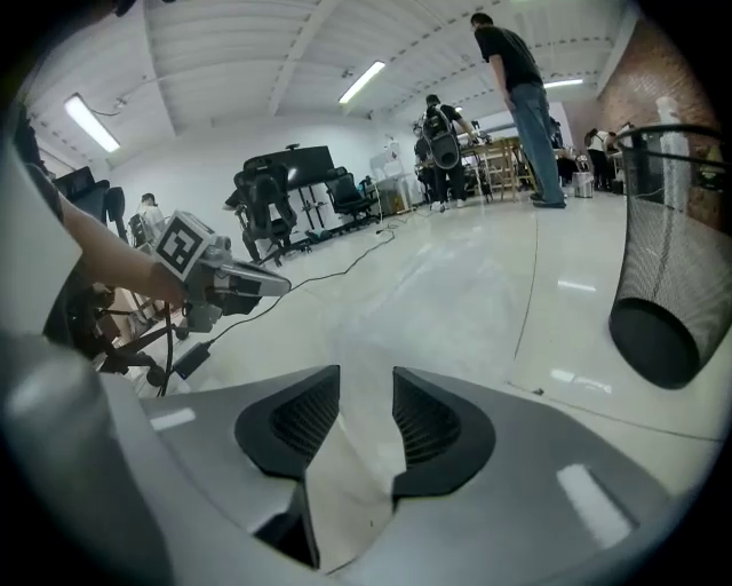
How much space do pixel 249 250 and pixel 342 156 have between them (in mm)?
2824

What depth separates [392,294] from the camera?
1.496 feet

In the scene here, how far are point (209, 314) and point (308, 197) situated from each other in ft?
10.40

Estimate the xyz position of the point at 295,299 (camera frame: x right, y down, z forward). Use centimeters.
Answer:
(-26.1, 4.1, 62.1)

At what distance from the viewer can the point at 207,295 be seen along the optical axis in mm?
180

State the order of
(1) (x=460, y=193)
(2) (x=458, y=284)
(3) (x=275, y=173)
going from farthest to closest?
(1) (x=460, y=193), (3) (x=275, y=173), (2) (x=458, y=284)

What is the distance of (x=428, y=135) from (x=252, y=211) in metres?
2.00

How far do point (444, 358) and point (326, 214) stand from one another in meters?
3.39

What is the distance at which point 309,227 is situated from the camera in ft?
9.67

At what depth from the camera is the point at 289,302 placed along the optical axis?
60.6cm

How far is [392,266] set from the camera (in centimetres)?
65.3

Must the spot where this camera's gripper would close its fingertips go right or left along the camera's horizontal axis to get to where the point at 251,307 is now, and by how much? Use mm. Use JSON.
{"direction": "left", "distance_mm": 180}

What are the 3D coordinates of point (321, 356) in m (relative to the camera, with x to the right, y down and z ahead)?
(-0.083, 0.131, 0.315)

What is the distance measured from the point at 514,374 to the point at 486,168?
551.6cm

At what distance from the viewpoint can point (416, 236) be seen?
1024 mm

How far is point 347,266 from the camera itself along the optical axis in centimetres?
83.7

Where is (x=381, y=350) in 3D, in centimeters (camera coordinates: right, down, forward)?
(2.8, 10.8, 28.7)

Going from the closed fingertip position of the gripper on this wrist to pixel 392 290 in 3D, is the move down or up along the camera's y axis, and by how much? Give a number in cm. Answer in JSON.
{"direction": "up", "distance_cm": 4.8}

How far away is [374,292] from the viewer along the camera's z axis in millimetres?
501

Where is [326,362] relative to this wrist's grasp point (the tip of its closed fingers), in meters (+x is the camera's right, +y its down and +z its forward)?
(-0.063, 0.081, 0.190)

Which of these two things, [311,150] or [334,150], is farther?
[334,150]

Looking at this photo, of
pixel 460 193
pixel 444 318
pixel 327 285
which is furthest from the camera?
pixel 460 193

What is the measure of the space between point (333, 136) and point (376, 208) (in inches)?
74.68

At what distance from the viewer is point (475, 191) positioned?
12.573 ft

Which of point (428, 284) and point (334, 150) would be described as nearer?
point (428, 284)

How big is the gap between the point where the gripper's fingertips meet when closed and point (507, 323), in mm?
282

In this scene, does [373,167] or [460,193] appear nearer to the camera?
[460,193]
